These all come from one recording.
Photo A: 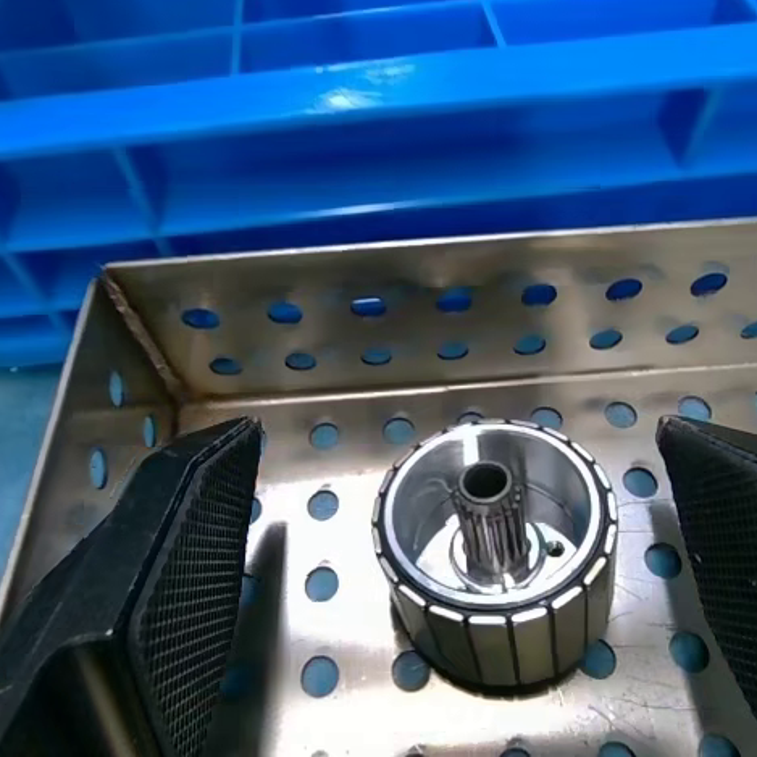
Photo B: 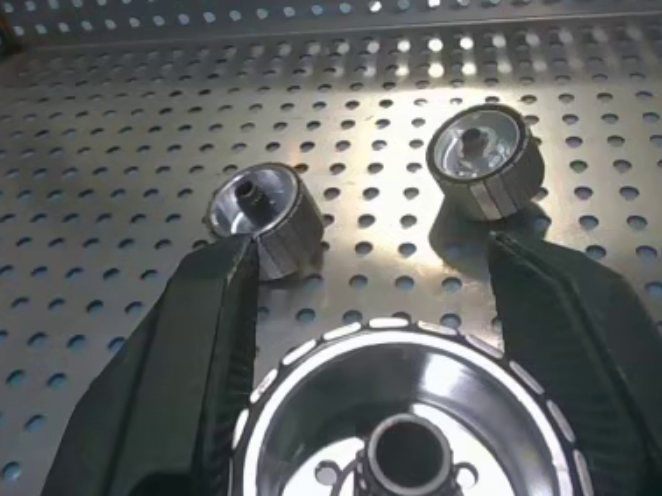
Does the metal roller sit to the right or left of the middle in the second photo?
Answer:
Right
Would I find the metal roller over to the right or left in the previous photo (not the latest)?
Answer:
Right
